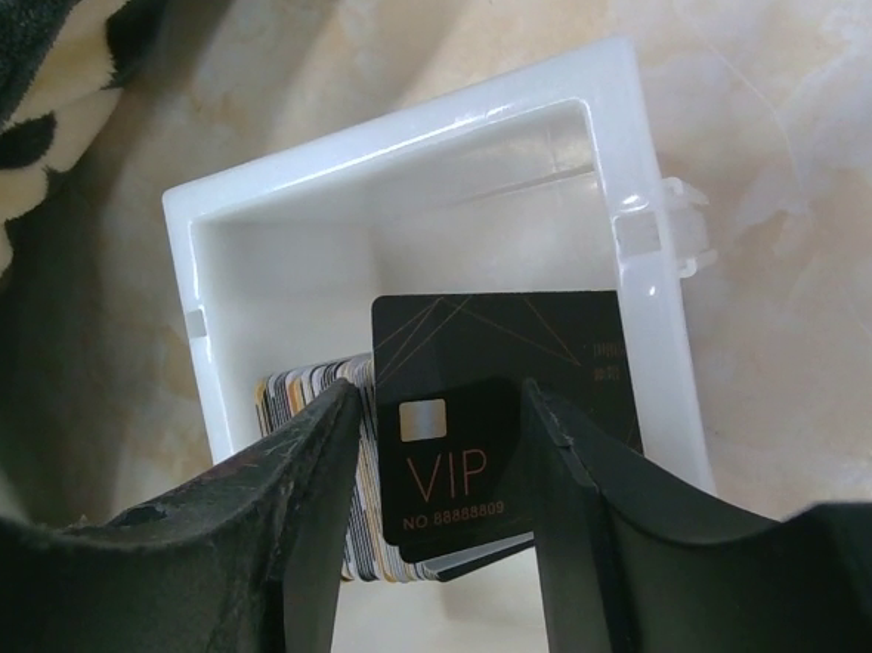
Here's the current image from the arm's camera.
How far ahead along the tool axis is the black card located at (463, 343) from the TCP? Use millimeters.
7 millimetres
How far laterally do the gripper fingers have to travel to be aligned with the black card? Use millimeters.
4 millimetres right
